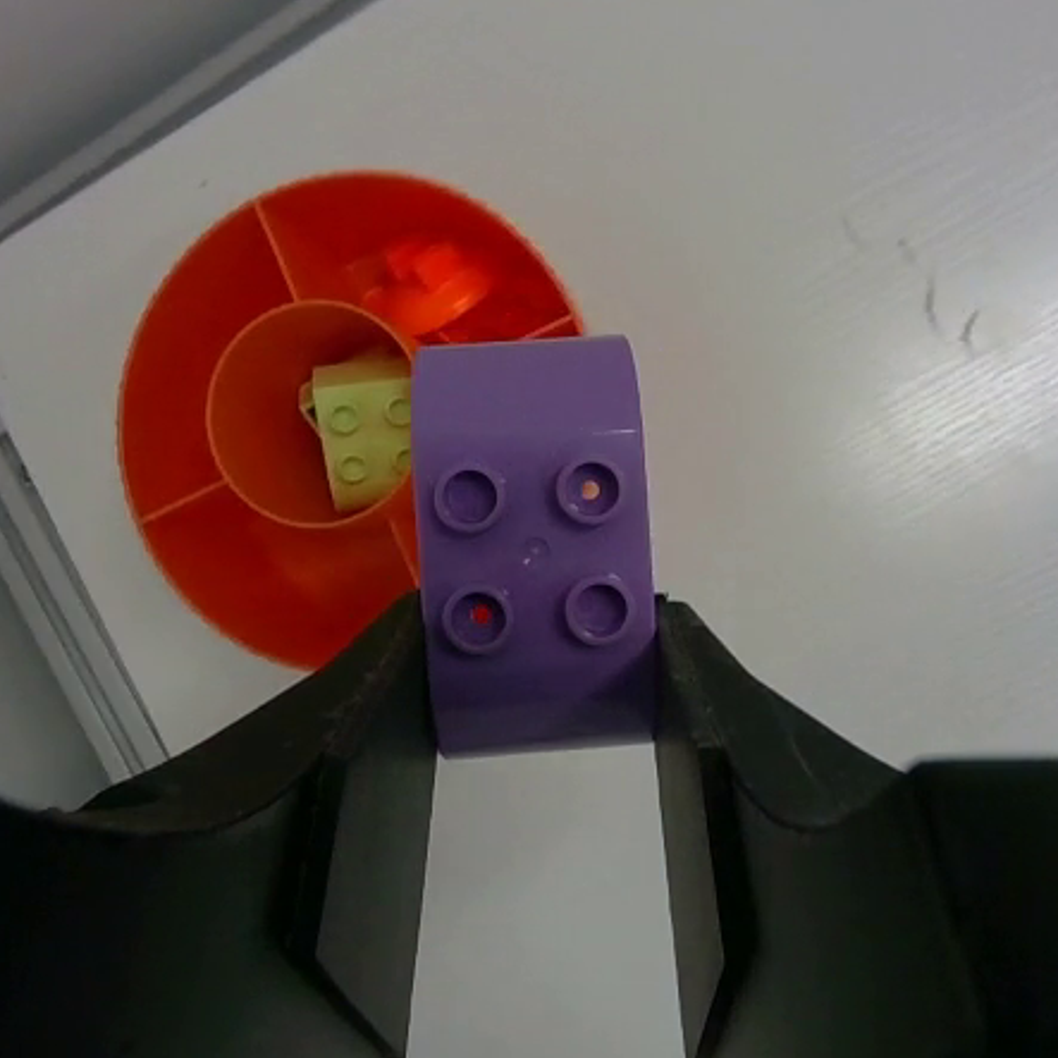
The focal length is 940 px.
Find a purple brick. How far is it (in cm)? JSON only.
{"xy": [526, 431], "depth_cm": 12.8}
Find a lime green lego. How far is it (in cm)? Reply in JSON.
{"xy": [361, 397], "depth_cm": 26.6}
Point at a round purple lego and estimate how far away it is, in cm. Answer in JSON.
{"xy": [469, 493], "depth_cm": 12.8}
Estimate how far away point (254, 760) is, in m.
0.083
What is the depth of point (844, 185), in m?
0.346
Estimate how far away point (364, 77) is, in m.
0.370
